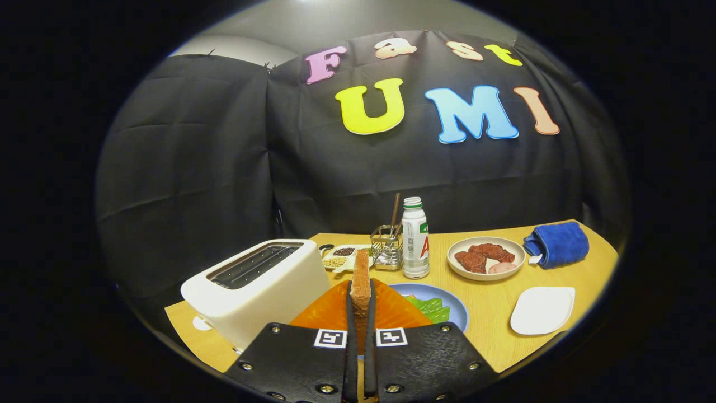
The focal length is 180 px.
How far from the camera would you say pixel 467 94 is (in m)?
0.51

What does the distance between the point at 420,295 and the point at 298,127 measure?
34.35 inches

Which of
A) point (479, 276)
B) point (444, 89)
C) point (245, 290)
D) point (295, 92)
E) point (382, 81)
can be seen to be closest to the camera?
point (245, 290)

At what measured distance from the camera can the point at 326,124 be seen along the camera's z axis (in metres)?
0.72

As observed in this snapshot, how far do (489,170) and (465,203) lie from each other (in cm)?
17.9

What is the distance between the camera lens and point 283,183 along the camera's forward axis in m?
0.84

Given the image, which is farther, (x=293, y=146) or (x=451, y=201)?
(x=293, y=146)

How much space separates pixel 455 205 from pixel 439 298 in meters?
0.48

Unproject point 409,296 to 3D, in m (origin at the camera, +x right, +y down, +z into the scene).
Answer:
(0.085, 0.191, 0.279)

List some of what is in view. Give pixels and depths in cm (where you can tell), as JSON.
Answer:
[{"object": "yellow table", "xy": [492, 313]}, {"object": "blue plate", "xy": [447, 296], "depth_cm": 24.5}, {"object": "orange sheet", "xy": [330, 310]}, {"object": "white toaster", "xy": [257, 285], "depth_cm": 14.1}, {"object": "bread slice", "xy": [361, 280]}]

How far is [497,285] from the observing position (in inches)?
9.93

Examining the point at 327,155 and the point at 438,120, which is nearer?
the point at 438,120

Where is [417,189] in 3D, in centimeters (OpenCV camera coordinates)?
(20.7, -6.6, 66.2)

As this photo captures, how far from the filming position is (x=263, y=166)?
796 mm

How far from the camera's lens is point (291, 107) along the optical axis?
0.73 meters

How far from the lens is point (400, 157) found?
0.66m

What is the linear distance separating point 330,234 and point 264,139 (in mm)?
661

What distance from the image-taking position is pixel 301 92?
717 mm
